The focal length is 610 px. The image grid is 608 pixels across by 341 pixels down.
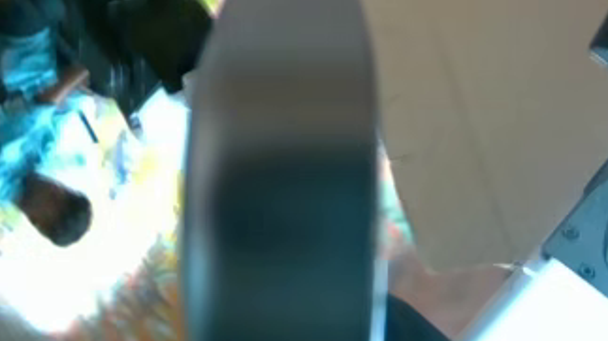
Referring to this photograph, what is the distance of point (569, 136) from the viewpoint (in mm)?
882

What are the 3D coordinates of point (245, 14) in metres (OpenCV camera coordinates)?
(-0.006, -0.017, 0.064)

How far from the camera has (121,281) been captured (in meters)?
2.93

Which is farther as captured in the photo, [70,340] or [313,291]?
[70,340]

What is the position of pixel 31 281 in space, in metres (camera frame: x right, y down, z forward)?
(-1.385, 0.558, 3.127)

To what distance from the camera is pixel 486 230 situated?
997 millimetres

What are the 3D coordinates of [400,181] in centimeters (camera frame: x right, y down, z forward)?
(15.6, 1.7, 100.3)

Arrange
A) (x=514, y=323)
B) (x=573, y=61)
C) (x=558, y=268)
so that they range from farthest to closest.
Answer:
1. (x=573, y=61)
2. (x=514, y=323)
3. (x=558, y=268)

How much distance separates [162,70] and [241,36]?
1.093ft

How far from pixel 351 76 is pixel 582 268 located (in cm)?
20.6

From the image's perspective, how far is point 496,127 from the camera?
90.9 centimetres

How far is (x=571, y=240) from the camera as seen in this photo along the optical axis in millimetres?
230

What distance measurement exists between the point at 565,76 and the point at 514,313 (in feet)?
2.17

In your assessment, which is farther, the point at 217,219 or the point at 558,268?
the point at 558,268

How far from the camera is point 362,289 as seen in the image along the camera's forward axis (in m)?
0.06

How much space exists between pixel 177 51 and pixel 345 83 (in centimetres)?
34.9

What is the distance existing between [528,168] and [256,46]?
929mm

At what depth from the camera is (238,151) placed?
0.05m

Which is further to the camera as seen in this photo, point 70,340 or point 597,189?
point 70,340

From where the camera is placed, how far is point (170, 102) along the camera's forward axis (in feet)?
1.25

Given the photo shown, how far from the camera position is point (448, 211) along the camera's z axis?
100.0cm

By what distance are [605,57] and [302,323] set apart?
203mm

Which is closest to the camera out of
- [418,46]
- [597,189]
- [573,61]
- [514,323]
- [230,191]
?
[230,191]
